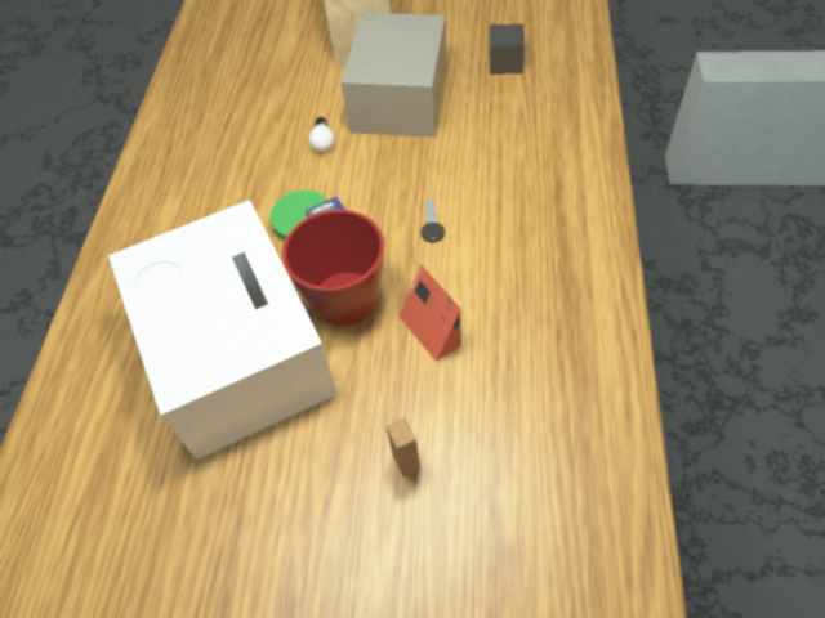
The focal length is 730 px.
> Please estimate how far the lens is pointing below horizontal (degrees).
56 degrees.
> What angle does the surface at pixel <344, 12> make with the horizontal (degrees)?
90 degrees.
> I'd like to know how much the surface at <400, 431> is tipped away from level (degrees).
0 degrees.
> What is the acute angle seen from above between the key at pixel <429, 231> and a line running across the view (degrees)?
84 degrees.
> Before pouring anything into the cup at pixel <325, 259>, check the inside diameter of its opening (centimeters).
7.3 centimeters.
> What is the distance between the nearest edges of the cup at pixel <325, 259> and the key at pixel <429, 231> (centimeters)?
6.3 centimeters.
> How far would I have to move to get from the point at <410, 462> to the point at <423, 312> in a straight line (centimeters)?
12.5 centimeters.
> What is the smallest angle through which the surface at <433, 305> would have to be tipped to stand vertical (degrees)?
25 degrees.
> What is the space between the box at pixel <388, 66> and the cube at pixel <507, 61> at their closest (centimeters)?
4.5 centimeters.
